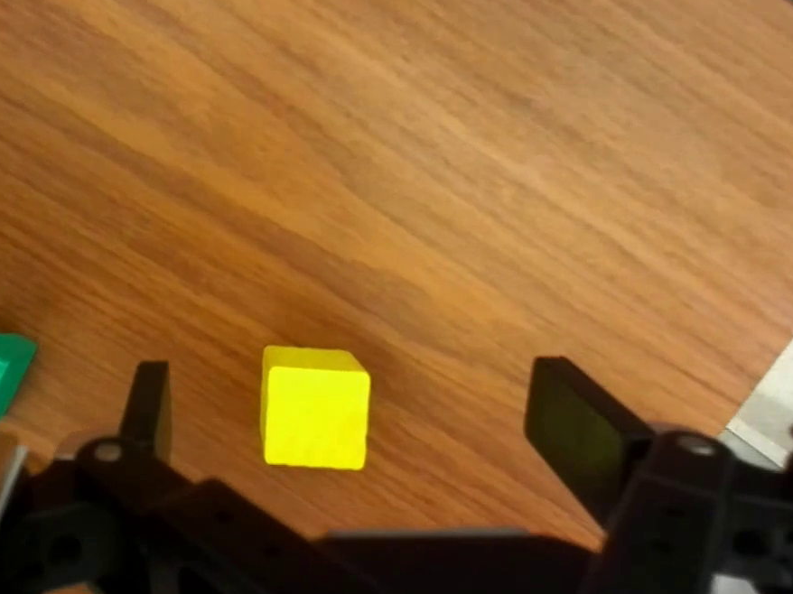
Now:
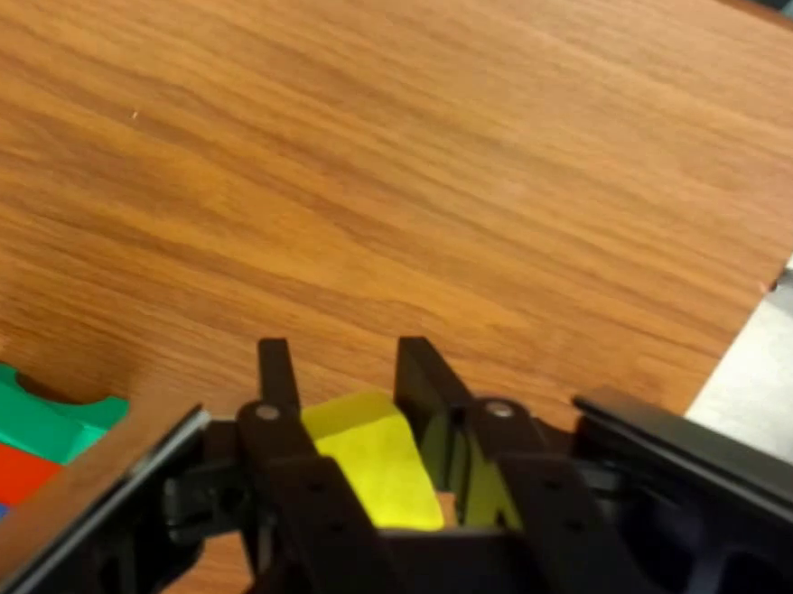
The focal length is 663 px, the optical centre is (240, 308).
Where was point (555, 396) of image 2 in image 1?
hidden
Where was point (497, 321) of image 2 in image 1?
[497, 316]
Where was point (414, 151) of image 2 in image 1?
[434, 94]
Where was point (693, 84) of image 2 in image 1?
[742, 78]
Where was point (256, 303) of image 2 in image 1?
[220, 244]
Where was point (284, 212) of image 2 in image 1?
[273, 138]
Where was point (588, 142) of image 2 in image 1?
[625, 121]
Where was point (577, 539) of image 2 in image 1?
on the gripper
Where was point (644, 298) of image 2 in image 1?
[664, 316]
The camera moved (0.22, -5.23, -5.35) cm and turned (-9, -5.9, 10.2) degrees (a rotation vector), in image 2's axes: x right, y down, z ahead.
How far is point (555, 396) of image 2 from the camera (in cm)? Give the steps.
In image 1: hidden, so can't triangulate
Depth ≈ 26.4 cm
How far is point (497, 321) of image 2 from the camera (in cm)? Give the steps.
In image 1: (497, 316)
Lens distortion: small
With the camera's turn undone = (497, 316) rotated by (9, 5.9, -10.2) degrees = (571, 154)
Shift in y = 154 - 321 = -167 px
Pixels from centre = 154 - 308 = -154 px
Depth = (focal length * move down - pixels from centre * move ahead) / shift = (663 * (-5.23) - (-154) * (-5.35)) / (-167) = (-3467.49 - 823.9) / (-167) = -4291.39 / (-167) = 25.7 cm
